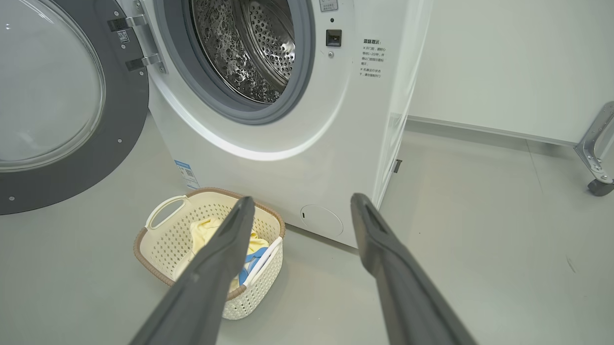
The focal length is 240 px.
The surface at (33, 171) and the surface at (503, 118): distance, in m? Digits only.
1.25
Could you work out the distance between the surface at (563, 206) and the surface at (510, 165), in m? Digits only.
0.19
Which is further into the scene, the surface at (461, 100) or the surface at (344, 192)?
surface at (461, 100)
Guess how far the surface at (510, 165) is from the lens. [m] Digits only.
0.83
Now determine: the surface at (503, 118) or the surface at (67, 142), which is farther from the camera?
surface at (503, 118)
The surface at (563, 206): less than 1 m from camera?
Yes.
